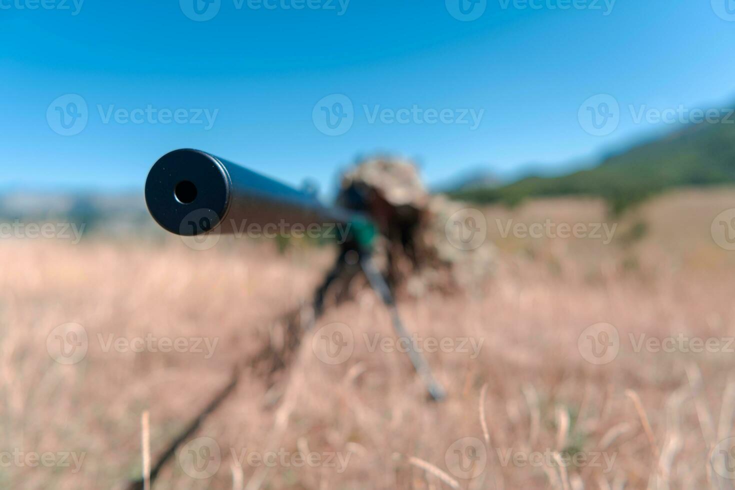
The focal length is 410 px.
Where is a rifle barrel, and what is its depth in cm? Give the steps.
Location: (231, 197)
Endpoints: (145, 184), (370, 224)
Size in the image = sqrt((370 - 145)^2 + (224 - 184)^2) = 229 px
True size ≈ 19.6 cm
Distance from the camera = focal length * true size / size in the image = 410 * 19.6 / 229 = 35.1 cm
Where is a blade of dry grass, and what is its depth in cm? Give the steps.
Location: (644, 422)
Endpoints: (630, 389), (658, 460)
Size in the image = sqrt((658 - 630)^2 + (460 - 389)^2) = 76 px
True size ≈ 9.4 cm
Distance from the camera = focal length * true size / size in the image = 410 * 9.4 / 76 = 50.7 cm
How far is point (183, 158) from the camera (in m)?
0.346
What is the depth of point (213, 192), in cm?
34.5
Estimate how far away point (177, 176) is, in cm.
34.9
